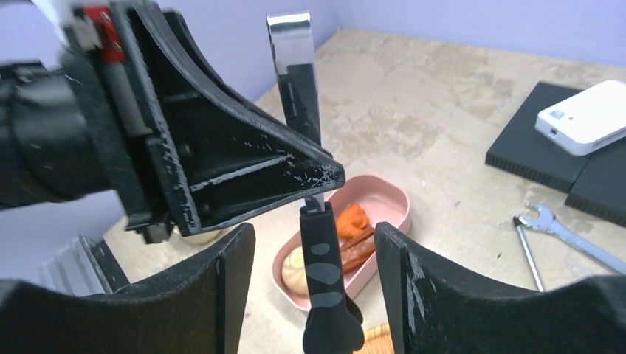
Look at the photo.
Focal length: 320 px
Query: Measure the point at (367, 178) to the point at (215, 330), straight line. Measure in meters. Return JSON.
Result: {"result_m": 0.357}
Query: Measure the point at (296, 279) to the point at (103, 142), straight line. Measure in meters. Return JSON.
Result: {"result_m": 0.288}
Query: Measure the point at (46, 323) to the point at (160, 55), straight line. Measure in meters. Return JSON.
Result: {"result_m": 0.113}
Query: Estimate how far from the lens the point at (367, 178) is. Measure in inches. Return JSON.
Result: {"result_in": 17.0}
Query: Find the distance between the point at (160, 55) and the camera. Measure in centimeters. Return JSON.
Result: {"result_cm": 12.5}
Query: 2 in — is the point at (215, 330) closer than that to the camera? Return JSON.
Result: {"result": false}
